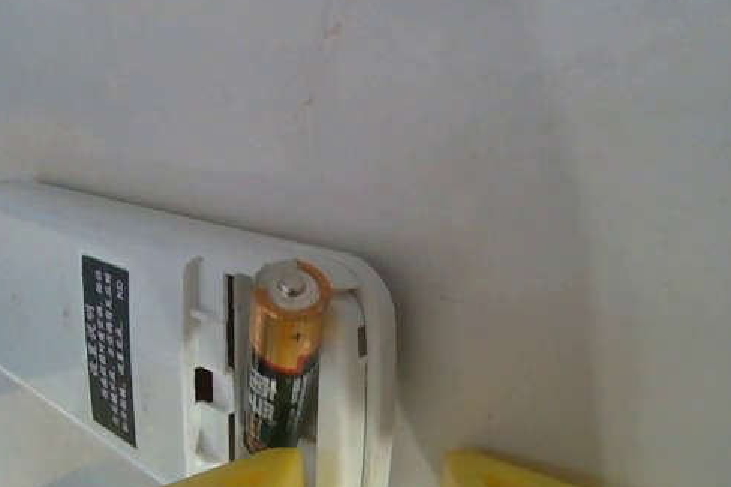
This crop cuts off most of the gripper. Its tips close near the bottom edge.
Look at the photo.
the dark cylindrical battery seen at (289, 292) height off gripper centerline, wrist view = 3.4 centimeters up.
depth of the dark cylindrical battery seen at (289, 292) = 7.9 centimeters.
